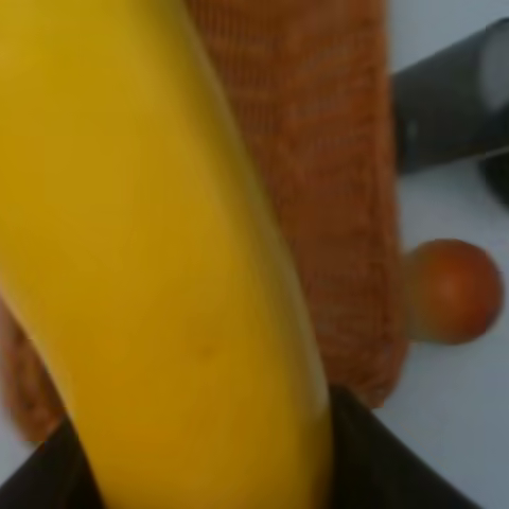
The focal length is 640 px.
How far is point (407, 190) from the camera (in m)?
0.424
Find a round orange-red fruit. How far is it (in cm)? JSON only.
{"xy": [451, 291], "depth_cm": 36.6}
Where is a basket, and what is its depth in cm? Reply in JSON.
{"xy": [339, 191], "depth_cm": 31.2}
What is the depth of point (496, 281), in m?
0.371
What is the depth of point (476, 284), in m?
0.365
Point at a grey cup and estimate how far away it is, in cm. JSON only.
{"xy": [451, 100], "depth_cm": 33.9}
